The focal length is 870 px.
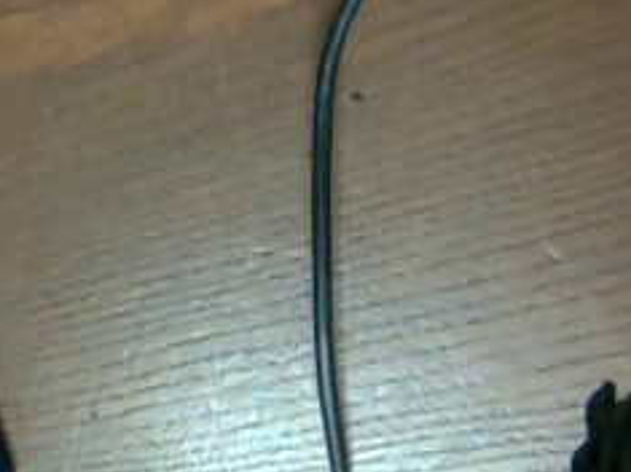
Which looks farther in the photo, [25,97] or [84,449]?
[84,449]

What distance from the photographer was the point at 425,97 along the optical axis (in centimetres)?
22.9

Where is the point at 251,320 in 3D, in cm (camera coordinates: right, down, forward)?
(-1.8, 2.3, 24.2)

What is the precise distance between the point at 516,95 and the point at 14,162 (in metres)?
0.13

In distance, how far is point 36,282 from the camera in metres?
0.24

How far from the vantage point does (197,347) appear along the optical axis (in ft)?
0.80

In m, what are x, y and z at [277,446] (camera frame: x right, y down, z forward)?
(-0.011, 0.059, 0.249)

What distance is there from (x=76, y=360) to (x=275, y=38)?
107 mm

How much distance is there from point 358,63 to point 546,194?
56mm

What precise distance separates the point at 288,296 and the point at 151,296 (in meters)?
0.04

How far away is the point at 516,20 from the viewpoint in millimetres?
224

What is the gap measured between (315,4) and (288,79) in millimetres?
20

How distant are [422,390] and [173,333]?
0.07m

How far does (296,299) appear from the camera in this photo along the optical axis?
0.788 feet

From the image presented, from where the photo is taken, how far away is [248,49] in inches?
8.96

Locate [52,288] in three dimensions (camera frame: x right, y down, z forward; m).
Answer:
(-0.075, 0.015, 0.243)

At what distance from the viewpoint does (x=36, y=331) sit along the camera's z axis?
0.807 ft

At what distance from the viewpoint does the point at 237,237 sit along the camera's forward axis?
0.779 feet

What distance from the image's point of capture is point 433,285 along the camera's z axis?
238 millimetres
